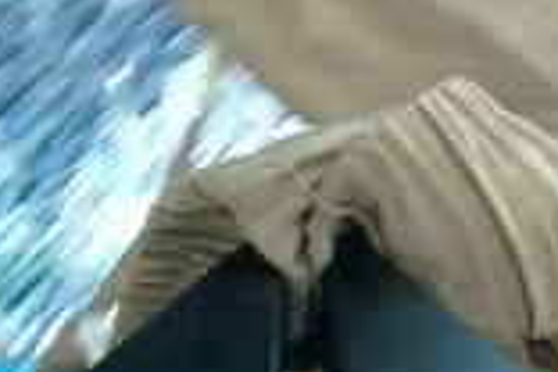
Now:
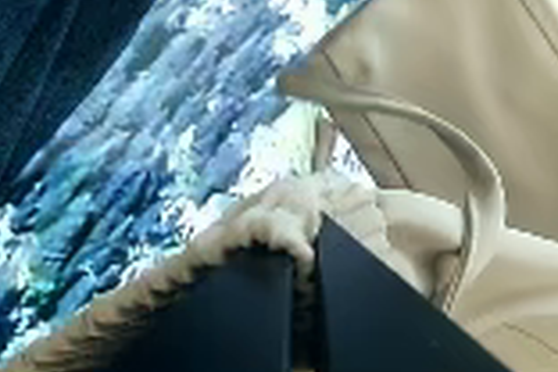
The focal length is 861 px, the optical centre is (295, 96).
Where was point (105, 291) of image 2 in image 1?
on the gripper
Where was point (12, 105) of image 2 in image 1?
out of view
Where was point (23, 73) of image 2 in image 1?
out of view
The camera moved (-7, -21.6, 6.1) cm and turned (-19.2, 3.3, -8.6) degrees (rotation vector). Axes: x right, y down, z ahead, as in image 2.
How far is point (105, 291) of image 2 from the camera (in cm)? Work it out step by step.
In image 1: it moves with the camera, so can't triangulate
Depth ~ 12.0 cm
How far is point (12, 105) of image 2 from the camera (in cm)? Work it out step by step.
In image 1: out of view, so can't triangulate
Depth ~ 27.3 cm
